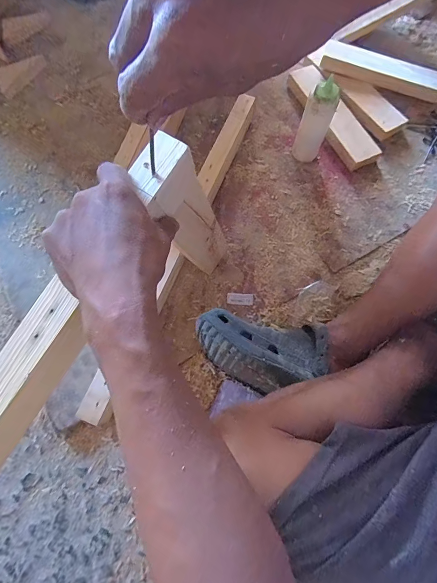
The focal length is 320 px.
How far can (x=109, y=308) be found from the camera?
225mm

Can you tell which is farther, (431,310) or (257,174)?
(257,174)

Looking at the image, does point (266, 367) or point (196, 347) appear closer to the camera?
point (266, 367)

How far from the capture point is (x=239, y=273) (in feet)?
2.026

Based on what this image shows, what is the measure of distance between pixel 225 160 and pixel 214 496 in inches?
20.82

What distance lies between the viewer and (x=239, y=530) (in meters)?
0.205

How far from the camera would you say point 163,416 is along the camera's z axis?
0.709ft

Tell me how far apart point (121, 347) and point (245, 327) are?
0.301 m

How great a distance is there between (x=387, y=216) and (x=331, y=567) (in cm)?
58.9

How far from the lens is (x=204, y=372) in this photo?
55.8 cm

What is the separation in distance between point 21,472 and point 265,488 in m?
0.436

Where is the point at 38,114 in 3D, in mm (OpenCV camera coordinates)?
(-415, -408, 717)

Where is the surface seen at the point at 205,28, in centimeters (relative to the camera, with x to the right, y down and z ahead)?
(-0.6, -11.6, 13.6)

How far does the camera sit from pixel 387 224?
2.129 ft

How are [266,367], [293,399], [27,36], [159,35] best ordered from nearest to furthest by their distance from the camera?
[159,35], [293,399], [266,367], [27,36]

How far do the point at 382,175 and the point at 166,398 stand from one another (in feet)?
2.225

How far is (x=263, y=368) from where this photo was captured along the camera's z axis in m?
0.472

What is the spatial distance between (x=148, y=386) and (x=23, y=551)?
1.588 feet

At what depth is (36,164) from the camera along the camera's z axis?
2.236 feet

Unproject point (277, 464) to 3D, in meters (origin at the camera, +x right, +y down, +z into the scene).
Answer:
(0.056, 0.164, 0.316)

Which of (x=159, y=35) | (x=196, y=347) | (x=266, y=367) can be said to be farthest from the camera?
(x=196, y=347)

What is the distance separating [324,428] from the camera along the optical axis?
353mm

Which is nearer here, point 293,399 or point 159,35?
point 159,35
